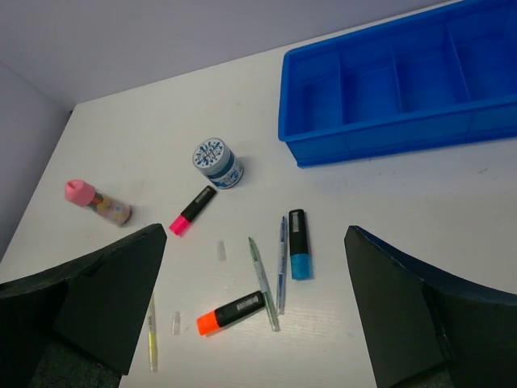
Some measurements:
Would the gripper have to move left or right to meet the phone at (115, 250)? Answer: I can't see the phone here.
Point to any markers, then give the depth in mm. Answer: (231, 312), 444 mm
